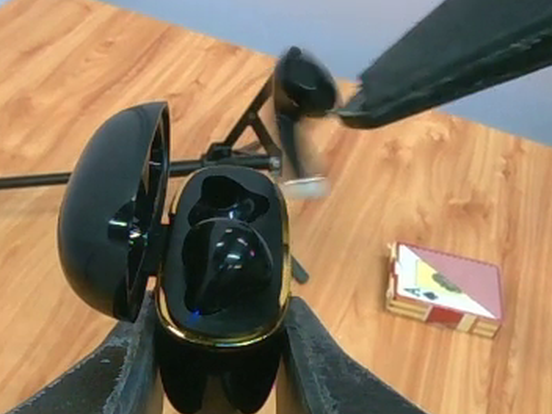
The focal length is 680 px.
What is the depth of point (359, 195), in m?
0.66
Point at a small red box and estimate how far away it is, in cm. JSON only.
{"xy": [441, 292], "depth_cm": 54.8}
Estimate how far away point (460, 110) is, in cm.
82.5
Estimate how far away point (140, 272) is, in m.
0.11
